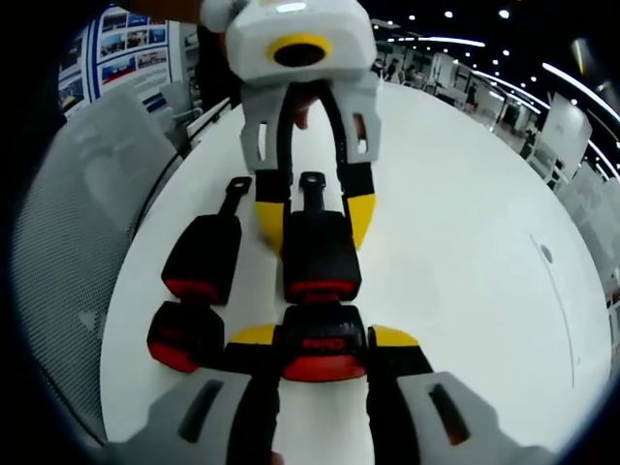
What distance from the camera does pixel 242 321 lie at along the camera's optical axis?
13.1 cm

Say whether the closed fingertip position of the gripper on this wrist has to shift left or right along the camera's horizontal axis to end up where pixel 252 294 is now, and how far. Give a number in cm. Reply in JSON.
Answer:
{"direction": "left", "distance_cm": 5.3}

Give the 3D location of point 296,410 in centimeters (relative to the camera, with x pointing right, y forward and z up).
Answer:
(-1.3, 9.4, -10.9)

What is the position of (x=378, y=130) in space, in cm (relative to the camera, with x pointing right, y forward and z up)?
(4.0, 11.8, 7.0)

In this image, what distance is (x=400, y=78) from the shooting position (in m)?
3.769

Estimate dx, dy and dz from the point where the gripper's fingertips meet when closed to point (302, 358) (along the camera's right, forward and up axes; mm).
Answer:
(-11, -32, -2)

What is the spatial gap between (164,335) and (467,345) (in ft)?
0.728

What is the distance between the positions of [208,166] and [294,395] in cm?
29.5

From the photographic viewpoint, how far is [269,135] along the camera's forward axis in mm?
119

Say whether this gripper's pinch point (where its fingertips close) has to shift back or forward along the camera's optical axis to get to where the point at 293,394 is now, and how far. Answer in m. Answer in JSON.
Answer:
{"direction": "back", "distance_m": 0.024}

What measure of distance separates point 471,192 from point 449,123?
496 millimetres

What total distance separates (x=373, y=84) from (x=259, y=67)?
0.231ft

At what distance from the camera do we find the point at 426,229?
0.196 m

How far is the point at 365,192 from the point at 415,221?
9.9 centimetres

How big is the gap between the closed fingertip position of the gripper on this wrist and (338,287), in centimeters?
3.2

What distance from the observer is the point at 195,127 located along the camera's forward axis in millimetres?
491

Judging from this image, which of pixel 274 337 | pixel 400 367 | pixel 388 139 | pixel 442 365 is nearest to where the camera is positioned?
pixel 400 367

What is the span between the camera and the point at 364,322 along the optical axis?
0.444ft

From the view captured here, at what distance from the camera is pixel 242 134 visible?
0.388 ft

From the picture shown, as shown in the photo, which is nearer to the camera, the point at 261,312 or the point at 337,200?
the point at 261,312

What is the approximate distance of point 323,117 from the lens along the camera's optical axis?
0.391 meters

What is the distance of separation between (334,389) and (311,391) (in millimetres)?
15

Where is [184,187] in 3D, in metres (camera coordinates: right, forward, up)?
(-0.176, 0.226, 0.066)

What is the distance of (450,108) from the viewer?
2.691 ft

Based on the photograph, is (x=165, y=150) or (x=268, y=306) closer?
(x=268, y=306)

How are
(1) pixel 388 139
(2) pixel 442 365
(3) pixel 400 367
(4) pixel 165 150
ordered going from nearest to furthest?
1. (3) pixel 400 367
2. (2) pixel 442 365
3. (4) pixel 165 150
4. (1) pixel 388 139
